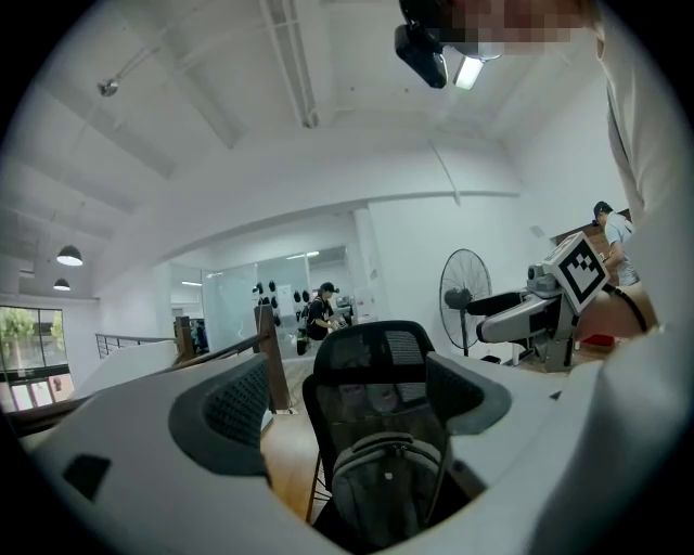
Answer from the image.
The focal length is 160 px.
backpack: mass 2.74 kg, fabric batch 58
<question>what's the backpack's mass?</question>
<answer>The backpack's mass is 2.74 kg.</answer>
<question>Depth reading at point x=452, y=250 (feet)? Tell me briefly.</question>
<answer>Around 5.1 feet.</answer>
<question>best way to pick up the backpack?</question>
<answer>By its top handle.</answer>
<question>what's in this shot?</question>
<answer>A fisheye view of a white-walled indoor workspace with a mesh office chair, a grey backpack, a large standing fan, a gripper device with a black-and-white marker, and a few people.</answer>
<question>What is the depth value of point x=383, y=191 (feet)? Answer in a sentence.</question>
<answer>The camera is 5.2 feet from point x=383, y=191.</answer>
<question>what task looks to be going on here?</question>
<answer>Someone working with a handheld gripper.</answer>
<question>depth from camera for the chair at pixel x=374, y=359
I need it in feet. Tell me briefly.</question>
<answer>Somewhere near 1.4 feet.</answer>
